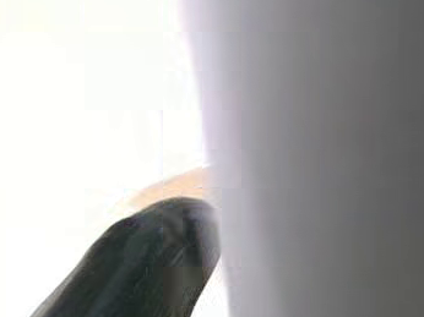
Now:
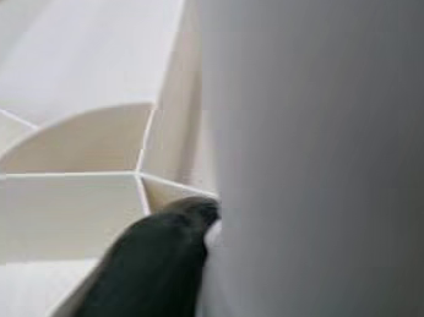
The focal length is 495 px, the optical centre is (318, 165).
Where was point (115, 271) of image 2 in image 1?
on the gripper
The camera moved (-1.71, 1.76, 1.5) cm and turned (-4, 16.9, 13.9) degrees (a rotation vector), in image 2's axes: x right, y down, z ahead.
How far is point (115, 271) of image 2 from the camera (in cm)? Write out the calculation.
Same point in image 1: it moves with the camera, so can't triangulate
Depth: about 6.4 cm
